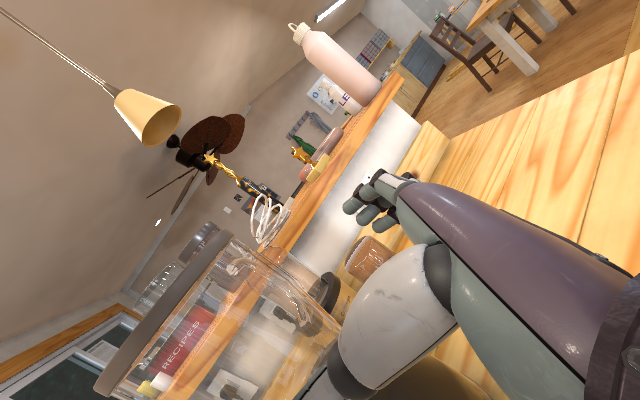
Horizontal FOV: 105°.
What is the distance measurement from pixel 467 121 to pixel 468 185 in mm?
2787

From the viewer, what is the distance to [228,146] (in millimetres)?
2741

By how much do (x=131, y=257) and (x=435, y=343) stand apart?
3956 mm

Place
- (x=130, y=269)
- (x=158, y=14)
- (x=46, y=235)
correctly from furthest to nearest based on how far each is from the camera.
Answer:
(x=130, y=269) > (x=46, y=235) > (x=158, y=14)

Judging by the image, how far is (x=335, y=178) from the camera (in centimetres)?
61.4

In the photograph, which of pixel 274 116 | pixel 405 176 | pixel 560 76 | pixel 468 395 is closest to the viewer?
pixel 405 176

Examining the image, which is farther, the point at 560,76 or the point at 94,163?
the point at 560,76

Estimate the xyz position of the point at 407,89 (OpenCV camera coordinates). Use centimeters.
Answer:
(165.5, -208.9, 465.2)

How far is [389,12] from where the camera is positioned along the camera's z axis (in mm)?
5081

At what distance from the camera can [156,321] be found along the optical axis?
156 millimetres

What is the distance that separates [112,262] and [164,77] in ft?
6.97

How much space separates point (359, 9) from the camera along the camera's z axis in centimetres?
523.2

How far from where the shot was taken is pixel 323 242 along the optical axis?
2.036 ft

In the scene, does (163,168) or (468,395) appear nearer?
(468,395)

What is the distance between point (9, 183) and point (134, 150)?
85.0 centimetres

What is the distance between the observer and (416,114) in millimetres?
4738

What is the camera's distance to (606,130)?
0.37m

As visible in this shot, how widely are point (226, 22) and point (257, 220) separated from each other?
2705mm

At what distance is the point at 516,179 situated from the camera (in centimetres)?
45.1

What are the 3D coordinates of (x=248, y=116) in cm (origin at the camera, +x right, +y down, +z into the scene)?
(-125.3, -146.3, 431.2)

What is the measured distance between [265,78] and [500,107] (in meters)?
3.36

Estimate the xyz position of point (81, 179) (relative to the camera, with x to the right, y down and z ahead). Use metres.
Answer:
(-1.553, -0.134, 1.602)

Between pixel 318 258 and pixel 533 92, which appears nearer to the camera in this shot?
pixel 318 258
